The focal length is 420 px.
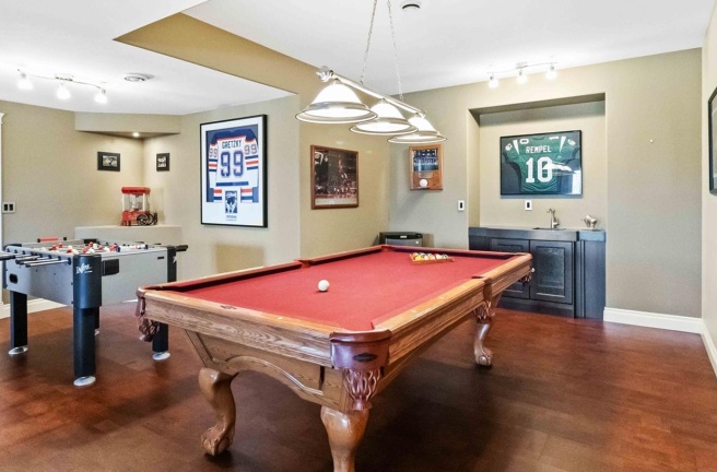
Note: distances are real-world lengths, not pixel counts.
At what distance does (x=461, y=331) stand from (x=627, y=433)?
5.84ft

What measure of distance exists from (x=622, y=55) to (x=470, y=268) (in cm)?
283

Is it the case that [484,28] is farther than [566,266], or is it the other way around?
[566,266]

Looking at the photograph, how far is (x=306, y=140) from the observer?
14.2 feet

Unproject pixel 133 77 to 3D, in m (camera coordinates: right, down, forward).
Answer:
(-1.99, -1.41, 3.58)

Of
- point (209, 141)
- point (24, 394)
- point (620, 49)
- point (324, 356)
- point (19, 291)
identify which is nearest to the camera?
point (324, 356)

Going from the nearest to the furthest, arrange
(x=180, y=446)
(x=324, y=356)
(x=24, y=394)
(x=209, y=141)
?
(x=324, y=356) → (x=180, y=446) → (x=24, y=394) → (x=209, y=141)

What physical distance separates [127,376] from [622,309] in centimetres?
441

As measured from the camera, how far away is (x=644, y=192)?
410cm

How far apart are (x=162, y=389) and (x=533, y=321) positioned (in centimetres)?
339

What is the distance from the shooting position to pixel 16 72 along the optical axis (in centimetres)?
337

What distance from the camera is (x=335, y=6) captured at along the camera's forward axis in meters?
2.88

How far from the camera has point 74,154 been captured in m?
4.95

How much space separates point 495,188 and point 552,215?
28.3 inches

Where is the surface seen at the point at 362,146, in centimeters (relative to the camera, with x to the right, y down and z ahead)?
(4, -110, 514)

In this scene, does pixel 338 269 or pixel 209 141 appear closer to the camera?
pixel 338 269

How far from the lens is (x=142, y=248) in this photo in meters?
3.34

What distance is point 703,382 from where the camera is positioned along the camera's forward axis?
287cm

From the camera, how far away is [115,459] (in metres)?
1.97

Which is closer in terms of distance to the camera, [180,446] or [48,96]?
[180,446]

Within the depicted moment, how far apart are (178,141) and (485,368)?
14.7 ft

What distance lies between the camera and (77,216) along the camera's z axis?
500cm

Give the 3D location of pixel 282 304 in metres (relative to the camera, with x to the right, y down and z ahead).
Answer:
(-0.33, 0.30, 1.85)
